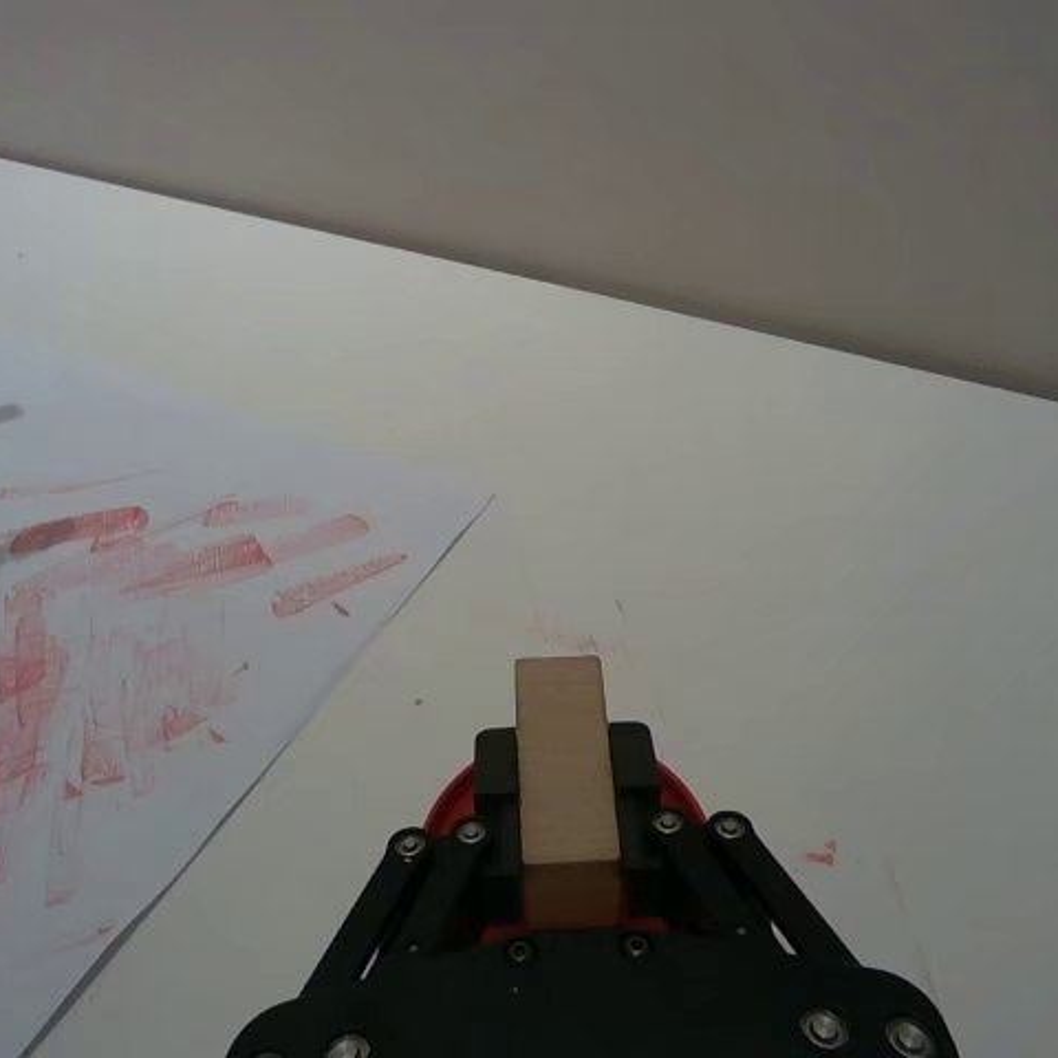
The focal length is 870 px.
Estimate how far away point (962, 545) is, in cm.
26.8
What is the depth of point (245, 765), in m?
0.21
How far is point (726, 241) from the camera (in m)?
0.36
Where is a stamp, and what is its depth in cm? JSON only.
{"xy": [563, 752], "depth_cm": 15.4}
